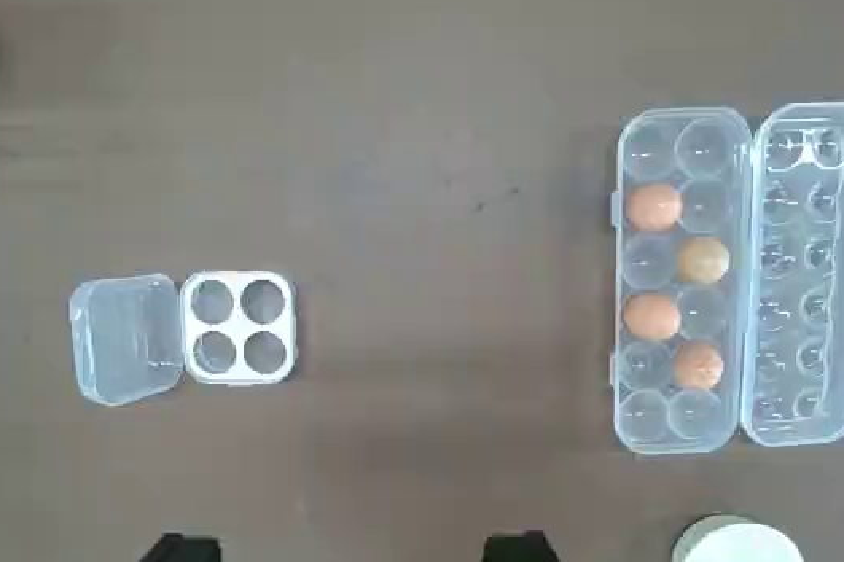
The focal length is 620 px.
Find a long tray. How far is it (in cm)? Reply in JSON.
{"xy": [679, 282], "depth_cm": 54.2}
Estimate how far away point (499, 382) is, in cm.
58.6
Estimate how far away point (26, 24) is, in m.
0.535
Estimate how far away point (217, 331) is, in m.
0.559
